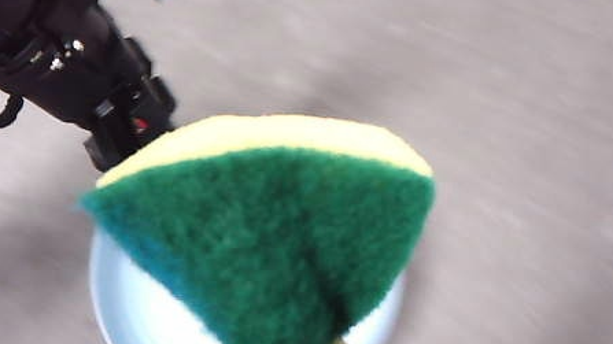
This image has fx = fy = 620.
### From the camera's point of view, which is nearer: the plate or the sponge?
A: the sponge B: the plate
A

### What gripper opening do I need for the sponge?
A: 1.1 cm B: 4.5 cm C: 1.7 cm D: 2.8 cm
B

